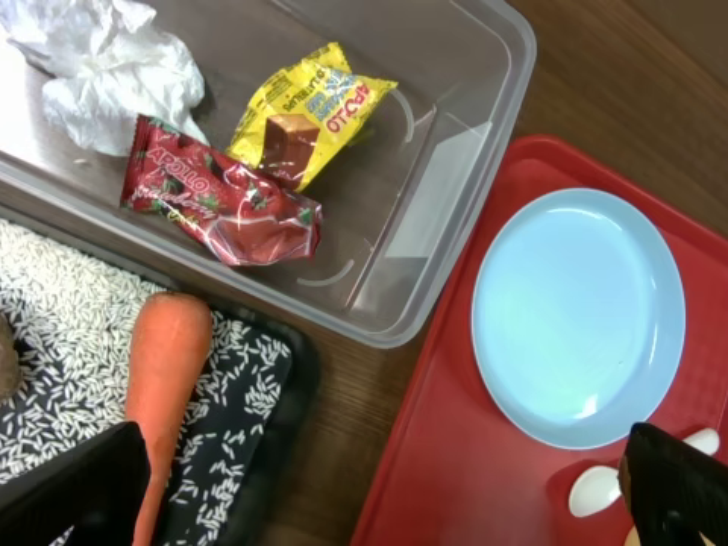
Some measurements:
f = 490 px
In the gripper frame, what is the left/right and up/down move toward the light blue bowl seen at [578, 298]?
In gripper coordinates, pointing the fingers straight at the light blue bowl seen at [578, 298] calls for a shift of 14.3 cm to the right and 10.7 cm down.
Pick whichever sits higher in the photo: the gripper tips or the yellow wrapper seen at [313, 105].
The yellow wrapper seen at [313, 105] is higher in the photo.
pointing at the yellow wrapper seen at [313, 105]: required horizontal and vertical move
4.2 cm to the left and 3.6 cm up in the tool frame.
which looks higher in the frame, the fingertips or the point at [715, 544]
In the frame, the fingertips appear higher than the point at [715, 544].
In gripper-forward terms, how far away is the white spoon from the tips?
Roughly 18.0 cm ahead of the tips.
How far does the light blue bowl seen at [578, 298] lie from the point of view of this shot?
Looks like 37.1 cm.
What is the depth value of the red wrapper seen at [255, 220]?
26.1 cm.
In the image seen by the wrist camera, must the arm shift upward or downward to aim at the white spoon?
Go down to aim at the white spoon.
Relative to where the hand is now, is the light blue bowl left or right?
Right, as far as I can tell.
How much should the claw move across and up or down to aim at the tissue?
Jog 13.5 cm to the left and 6.0 cm up.
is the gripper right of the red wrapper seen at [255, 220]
Yes
